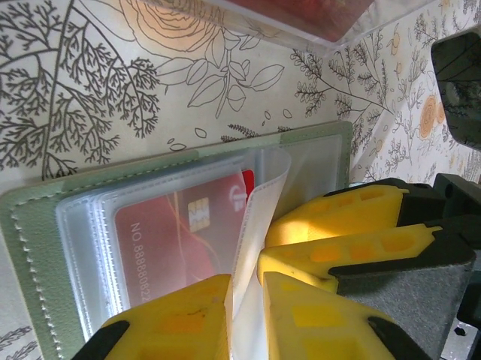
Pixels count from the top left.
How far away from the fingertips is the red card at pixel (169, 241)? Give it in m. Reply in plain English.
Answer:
Distance is 0.029 metres.
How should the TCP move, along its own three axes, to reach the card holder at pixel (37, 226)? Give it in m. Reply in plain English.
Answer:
Roughly 0.057 metres to the left, 0.027 metres up and 0.005 metres back.
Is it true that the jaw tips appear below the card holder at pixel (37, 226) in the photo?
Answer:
Yes.
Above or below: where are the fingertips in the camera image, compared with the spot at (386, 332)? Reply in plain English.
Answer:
The fingertips appear above the spot at (386, 332) in the camera image.
